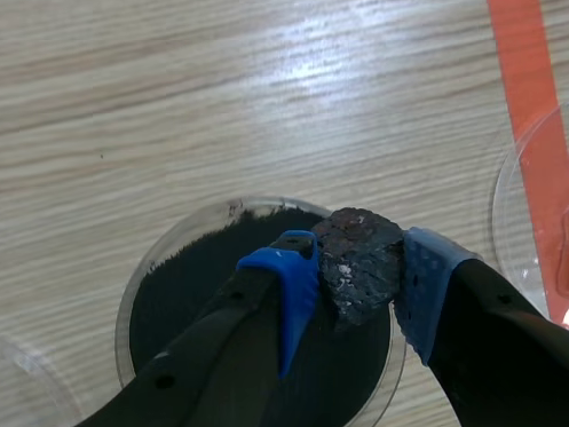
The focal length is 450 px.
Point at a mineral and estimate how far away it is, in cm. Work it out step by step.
Pixel: (358, 259)
Endpoints: (347, 208), (379, 308)
Size in pixels = √((379 - 347)² + (308 - 208)²) = 105 px
Physical size ≈ 3.4 cm
Distance from the camera = focal length × physical size / size in pixels = 450 × 3.4 / 105 = 14.6 cm
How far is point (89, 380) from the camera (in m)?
0.147
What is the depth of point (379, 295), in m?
0.135
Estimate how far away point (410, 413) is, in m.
0.165
